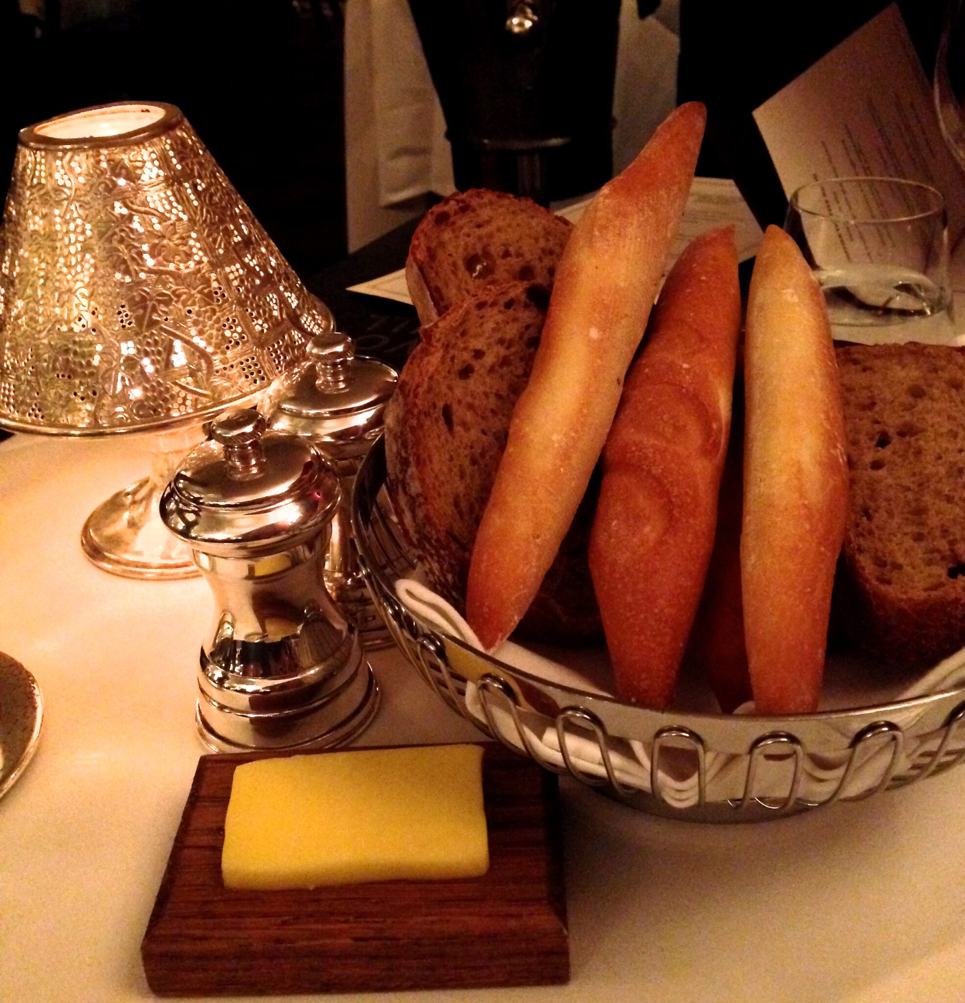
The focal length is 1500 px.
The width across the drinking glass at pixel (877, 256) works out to 8 cm.
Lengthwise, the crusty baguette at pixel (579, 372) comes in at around 16 cm.
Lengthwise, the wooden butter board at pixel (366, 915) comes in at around 11 cm.
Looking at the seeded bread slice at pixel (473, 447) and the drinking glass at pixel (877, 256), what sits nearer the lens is the seeded bread slice.
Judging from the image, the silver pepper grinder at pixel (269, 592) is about 11 cm long.
